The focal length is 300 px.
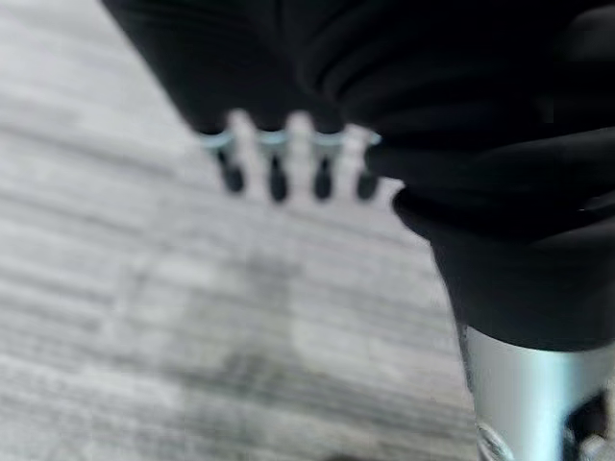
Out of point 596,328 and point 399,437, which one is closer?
point 596,328

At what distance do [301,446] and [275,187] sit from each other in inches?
9.08

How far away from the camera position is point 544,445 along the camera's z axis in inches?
3.62

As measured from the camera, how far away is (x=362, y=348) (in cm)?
30.6

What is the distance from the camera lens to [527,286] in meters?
0.066

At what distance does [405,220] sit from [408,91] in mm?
32

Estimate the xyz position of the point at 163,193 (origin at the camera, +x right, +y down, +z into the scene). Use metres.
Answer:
(-0.166, -0.060, 0.333)

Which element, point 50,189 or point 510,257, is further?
point 50,189

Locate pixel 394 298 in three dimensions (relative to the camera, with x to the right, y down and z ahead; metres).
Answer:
(0.088, 0.056, 0.330)

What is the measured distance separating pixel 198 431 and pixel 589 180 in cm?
30.5

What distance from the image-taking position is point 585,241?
0.056 metres

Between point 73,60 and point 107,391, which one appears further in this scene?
point 73,60

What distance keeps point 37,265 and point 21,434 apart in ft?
0.475

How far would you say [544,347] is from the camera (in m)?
0.074

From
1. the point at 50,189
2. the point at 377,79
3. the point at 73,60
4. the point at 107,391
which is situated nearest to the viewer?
the point at 377,79

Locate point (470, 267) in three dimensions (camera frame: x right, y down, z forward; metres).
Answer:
(0.037, 0.005, 0.071)

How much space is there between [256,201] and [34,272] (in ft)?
0.724

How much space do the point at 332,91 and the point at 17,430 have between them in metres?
0.349

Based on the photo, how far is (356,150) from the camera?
398mm

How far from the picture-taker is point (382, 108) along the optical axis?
6.7 centimetres

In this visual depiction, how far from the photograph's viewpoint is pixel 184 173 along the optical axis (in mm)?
346

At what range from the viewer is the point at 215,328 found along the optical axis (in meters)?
0.291

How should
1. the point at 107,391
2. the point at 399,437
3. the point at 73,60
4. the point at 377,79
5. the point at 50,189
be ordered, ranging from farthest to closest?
the point at 73,60, the point at 50,189, the point at 399,437, the point at 107,391, the point at 377,79
